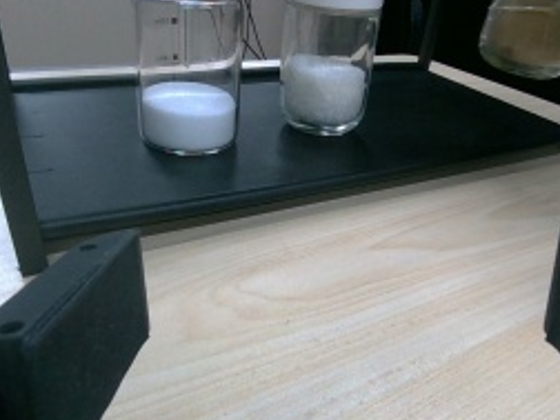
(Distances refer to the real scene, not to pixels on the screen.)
The spot at pixel (318,347) lies at a distance from the spot at pixel (236,52) of about 0.169 m.
The distance from the camera to the spot at pixel (318,347) is 0.174 m.
The spot at pixel (514,385) sits 0.164 m from the camera.
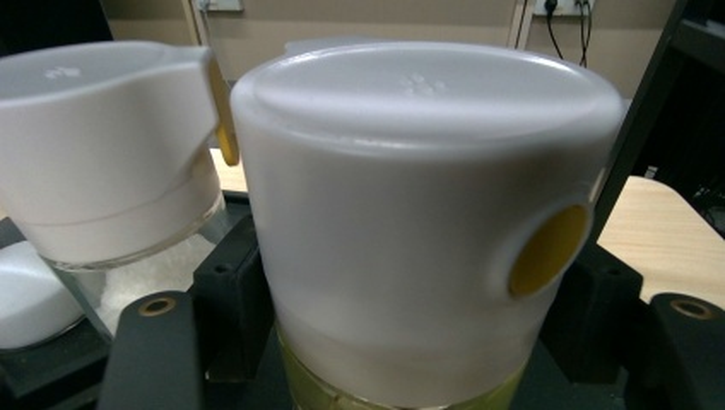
The spot at pixel (294,40) lies at a distance from the spot at pixel (241,64) of about 0.258 m.
The distance from the camera to the spot at pixel (667,169) is 1.033 m.
The spot at pixel (406,277) sits 0.042 m from the camera.
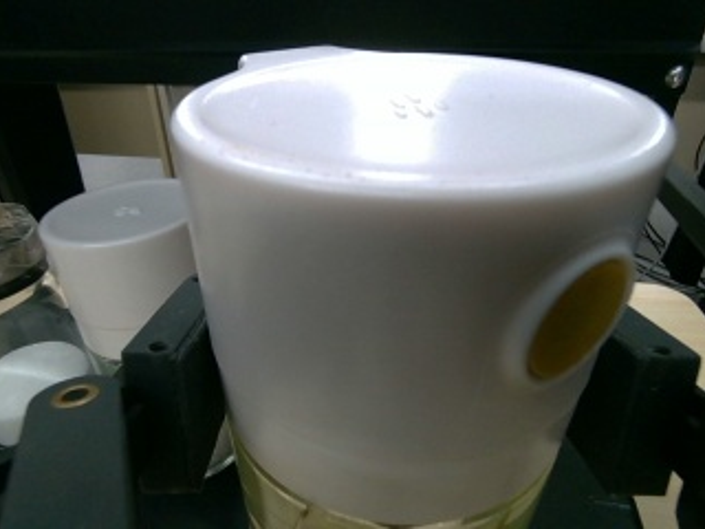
The spot at pixel (113,258) lies at a distance from the spot at pixel (95,296) of about 0.017 m.
The distance from the camera to the spot at pixel (617,400) is 0.070 m.
The spot at pixel (135,155) sits 1.658 m from the camera.
